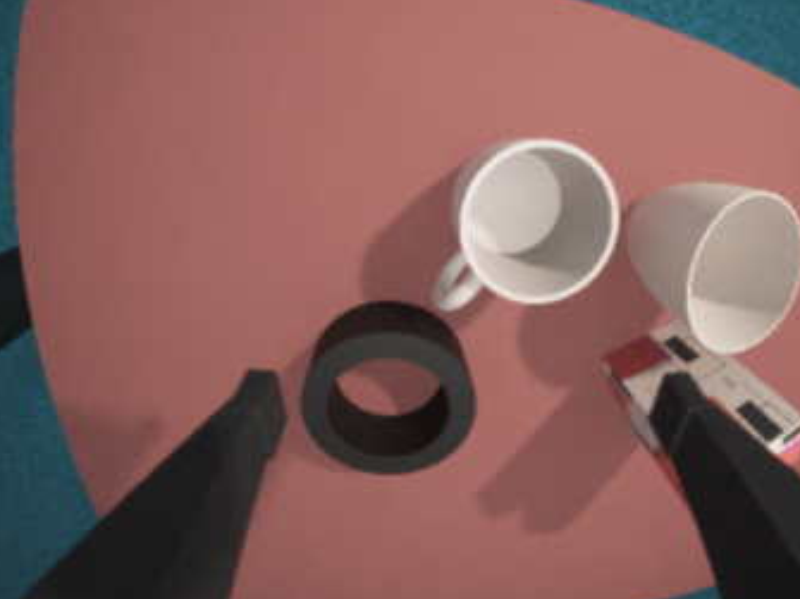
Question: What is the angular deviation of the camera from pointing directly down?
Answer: about 22 deg

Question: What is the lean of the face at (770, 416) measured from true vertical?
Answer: about 0 deg

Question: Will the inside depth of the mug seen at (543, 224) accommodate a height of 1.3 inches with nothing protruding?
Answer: yes

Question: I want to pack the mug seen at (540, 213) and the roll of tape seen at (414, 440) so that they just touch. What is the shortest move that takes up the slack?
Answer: about 0.8 inches

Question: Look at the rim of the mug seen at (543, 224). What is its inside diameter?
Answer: about 2.9 inches

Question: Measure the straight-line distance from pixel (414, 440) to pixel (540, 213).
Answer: about 6.7 inches

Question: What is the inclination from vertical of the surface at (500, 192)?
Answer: about 90 deg

